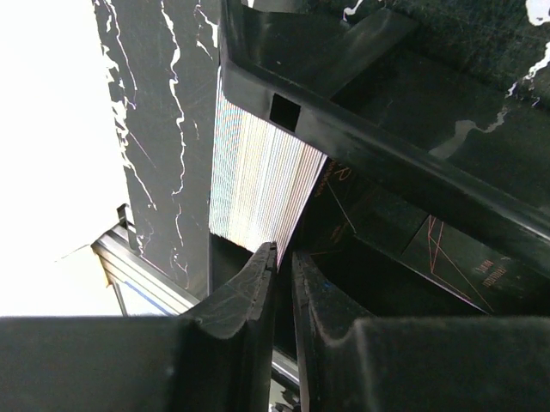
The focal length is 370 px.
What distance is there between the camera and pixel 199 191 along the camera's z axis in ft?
0.858

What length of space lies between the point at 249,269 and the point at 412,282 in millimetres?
112

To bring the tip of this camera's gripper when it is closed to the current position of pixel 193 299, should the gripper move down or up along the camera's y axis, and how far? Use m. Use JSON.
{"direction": "down", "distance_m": 0.081}

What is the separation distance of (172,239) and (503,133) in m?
0.280

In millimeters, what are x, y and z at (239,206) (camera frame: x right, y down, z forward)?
(-14, 0, 146)

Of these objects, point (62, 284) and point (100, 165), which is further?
point (62, 284)

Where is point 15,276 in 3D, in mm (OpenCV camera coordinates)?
(-249, 68, 362)

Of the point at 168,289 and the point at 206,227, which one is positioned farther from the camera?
the point at 168,289

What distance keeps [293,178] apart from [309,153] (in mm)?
13

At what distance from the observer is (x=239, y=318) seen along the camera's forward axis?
0.079m

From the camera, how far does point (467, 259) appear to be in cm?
16.7

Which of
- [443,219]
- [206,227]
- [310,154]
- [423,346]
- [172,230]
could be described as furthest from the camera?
[172,230]

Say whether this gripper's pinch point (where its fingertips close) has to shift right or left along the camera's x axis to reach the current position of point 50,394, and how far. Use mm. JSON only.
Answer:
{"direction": "left", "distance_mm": 22}

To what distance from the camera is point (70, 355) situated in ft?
0.106

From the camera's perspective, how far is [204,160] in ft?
0.782

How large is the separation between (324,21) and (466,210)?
0.087 m

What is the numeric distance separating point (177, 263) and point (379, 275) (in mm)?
217

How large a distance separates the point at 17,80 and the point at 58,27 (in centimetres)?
4.8

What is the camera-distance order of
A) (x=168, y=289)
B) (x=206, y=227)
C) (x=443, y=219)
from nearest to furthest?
(x=443, y=219)
(x=206, y=227)
(x=168, y=289)

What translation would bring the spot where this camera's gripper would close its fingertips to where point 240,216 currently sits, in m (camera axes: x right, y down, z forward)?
(-0.017, -0.015, 0.002)

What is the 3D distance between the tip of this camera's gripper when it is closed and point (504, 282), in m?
0.103

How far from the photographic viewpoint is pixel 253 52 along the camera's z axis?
0.089 meters

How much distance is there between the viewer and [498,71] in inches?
4.74

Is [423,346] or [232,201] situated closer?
[423,346]

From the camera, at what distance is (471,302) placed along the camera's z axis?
7.14 inches

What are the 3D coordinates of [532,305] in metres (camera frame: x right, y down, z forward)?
(0.116, 0.045, 0.161)

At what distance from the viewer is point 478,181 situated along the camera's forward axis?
0.228ft
